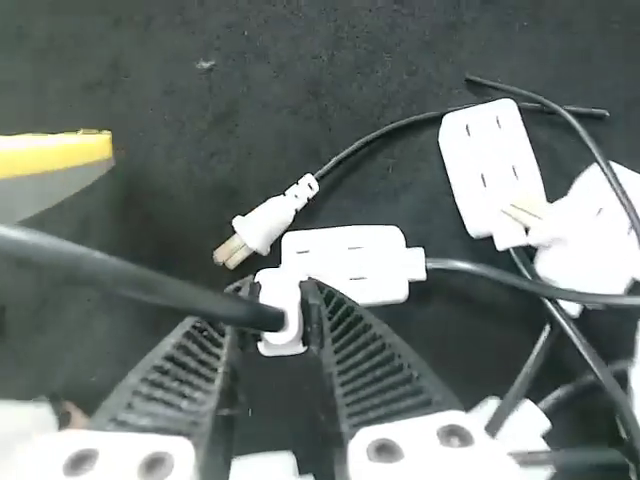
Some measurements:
the point at 264,127 behind the loose two-prong plug at 263,222 (depth) - 3.0 centimetres
depth at the white plug at 281,289 - 12.7 centimetres
nearest to cam (the point at 131,412|the white outlet socket block at 344,263) - The point at 131,412
camera depth of the point at 25,315 - 22.1 centimetres
sensor-to-point at 336,48 distance - 21.9 centimetres
